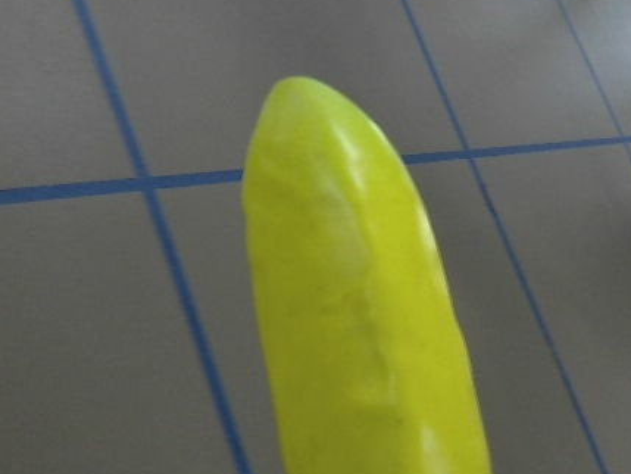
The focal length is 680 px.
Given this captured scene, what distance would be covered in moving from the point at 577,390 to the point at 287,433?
601 mm

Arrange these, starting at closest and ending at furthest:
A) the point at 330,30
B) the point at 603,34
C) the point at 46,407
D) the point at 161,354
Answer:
the point at 46,407 → the point at 161,354 → the point at 330,30 → the point at 603,34

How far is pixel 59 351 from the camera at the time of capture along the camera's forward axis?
1.333 feet

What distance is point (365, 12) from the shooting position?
68.3 centimetres

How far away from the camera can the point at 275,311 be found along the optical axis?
0.479 feet

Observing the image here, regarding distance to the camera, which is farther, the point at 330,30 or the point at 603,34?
the point at 603,34

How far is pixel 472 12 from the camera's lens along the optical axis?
2.631ft

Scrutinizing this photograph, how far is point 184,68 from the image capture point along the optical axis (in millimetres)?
530

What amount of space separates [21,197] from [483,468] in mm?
368

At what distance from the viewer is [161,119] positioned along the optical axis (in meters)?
0.502

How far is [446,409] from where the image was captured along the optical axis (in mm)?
130

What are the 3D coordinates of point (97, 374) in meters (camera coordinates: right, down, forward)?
(-0.130, 0.083, 0.414)

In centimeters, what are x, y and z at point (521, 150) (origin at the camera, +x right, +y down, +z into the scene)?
(23.1, -9.7, 75.9)

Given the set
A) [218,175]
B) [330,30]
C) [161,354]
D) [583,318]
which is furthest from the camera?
[583,318]

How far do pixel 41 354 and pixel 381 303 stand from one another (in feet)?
1.063

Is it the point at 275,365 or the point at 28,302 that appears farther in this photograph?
the point at 28,302

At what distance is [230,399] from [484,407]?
244 millimetres

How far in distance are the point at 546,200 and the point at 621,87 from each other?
1.072ft

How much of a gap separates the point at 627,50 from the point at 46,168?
0.895m

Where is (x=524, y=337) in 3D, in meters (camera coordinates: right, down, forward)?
(0.201, 0.097, 0.649)

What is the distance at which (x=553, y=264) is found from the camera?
0.721 m

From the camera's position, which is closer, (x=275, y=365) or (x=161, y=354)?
(x=275, y=365)

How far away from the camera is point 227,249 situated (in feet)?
1.626
